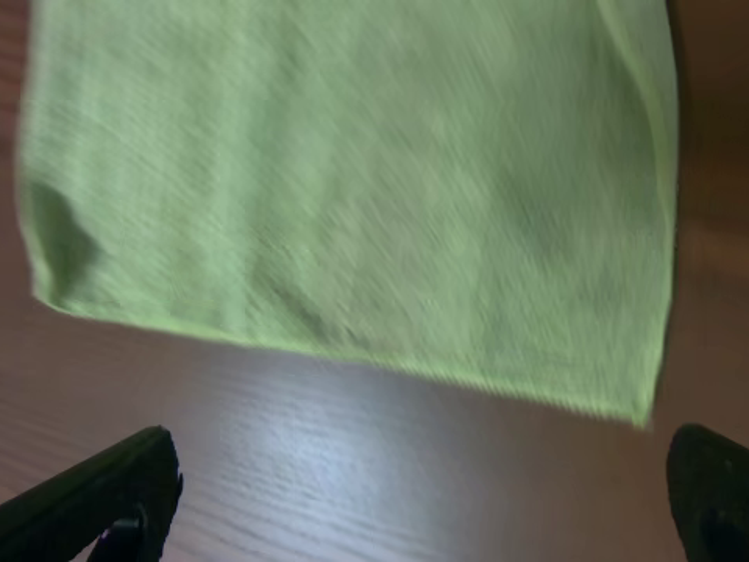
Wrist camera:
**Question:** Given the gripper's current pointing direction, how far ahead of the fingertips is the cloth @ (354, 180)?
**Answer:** 0.14 metres from the fingertips.

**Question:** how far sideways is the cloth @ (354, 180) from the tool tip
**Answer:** It comes to 0.03 metres left.

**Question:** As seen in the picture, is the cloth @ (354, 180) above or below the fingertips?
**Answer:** In the picture, the cloth @ (354, 180) is above the fingertips.

